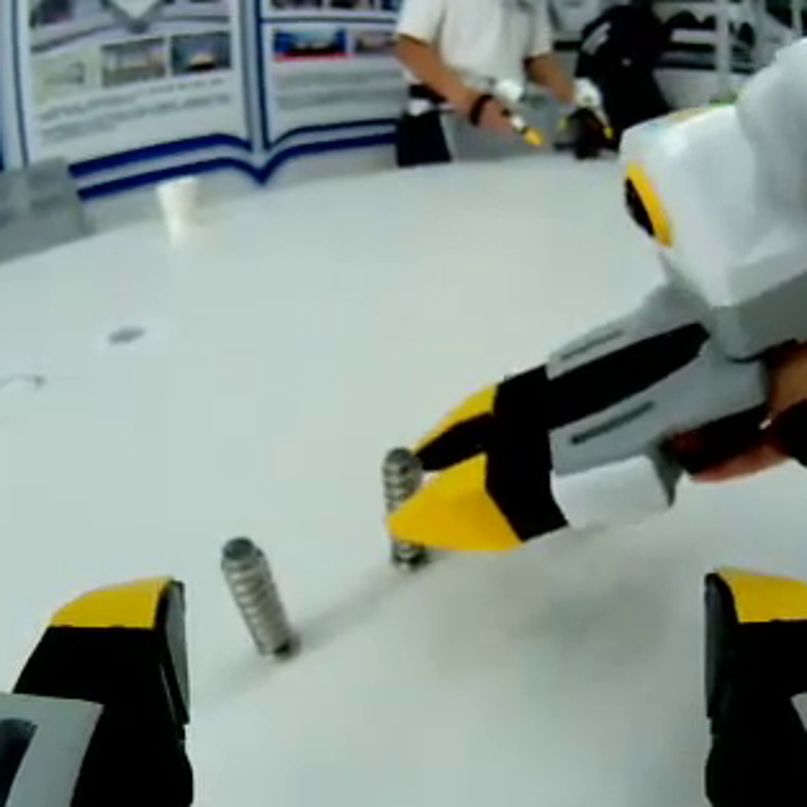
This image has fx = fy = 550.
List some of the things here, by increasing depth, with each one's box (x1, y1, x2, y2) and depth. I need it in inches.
- white paper cup: [157, 175, 198, 239], 31.9 in
- gray mesh chair: [442, 95, 563, 162], 58.9 in
- black backpack: [576, 5, 694, 139], 81.5 in

